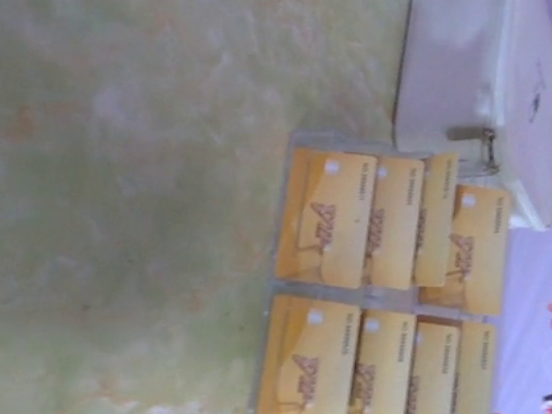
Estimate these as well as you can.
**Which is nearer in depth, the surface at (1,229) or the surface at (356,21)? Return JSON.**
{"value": "surface at (1,229)"}

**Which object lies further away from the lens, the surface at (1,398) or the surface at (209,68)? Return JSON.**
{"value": "surface at (209,68)"}

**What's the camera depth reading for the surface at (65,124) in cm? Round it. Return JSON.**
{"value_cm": 22}

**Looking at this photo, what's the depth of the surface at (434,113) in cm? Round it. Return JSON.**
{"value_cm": 45}

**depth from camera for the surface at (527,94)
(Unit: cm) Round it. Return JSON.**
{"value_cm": 50}

